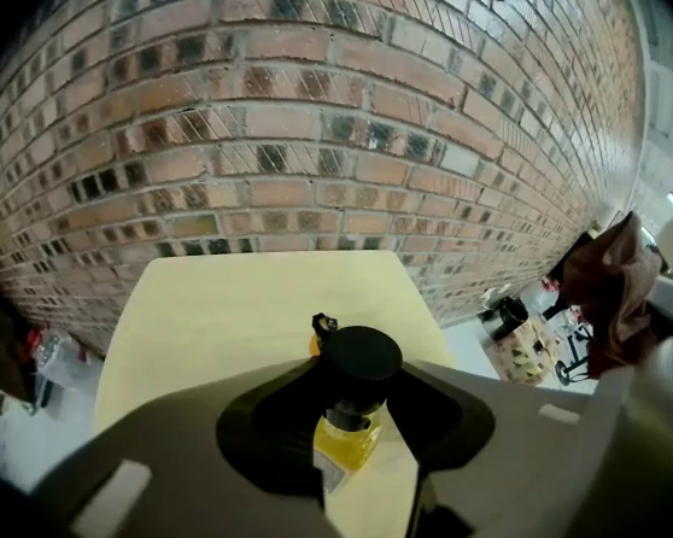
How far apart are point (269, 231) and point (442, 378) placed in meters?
0.381

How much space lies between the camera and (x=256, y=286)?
33.1 centimetres

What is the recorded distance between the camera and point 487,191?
15.33 inches

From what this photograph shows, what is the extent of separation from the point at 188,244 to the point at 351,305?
372 millimetres

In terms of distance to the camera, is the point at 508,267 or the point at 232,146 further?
the point at 508,267

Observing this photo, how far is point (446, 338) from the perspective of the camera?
1108 mm

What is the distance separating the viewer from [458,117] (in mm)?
249

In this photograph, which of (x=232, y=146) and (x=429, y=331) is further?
(x=429, y=331)

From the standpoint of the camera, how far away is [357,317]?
31.2 centimetres

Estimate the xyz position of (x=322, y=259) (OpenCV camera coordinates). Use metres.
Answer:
(-0.031, -0.021, 0.408)

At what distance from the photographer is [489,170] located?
34.2 centimetres

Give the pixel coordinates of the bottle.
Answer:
[352,433]

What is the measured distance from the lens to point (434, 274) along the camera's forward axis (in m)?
0.626

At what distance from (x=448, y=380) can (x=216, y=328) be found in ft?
1.044

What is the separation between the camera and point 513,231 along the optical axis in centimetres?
54.1

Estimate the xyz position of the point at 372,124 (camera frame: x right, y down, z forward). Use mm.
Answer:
(56, -245, 257)

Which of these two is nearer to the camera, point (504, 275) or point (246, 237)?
point (246, 237)

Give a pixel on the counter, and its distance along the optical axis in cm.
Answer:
(241, 320), 28.0 cm

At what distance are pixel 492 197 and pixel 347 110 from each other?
1.556 ft
